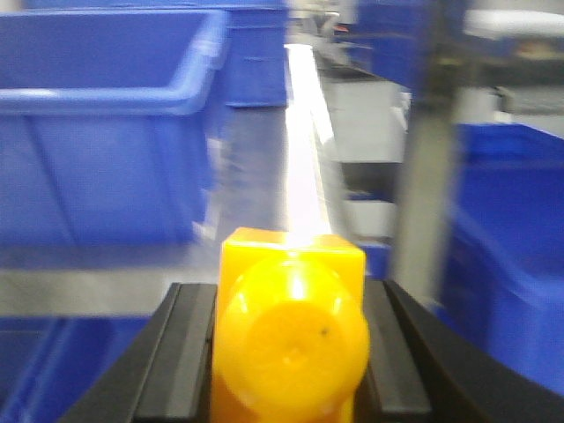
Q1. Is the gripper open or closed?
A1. Closed around an object

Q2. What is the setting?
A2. Metal racks with blue bins

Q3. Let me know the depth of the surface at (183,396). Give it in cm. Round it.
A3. Approximately 8 cm.

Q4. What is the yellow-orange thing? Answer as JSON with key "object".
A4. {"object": "block-like piece with a rounded front"}

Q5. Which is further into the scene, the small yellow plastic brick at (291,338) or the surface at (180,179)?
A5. The surface at (180,179).

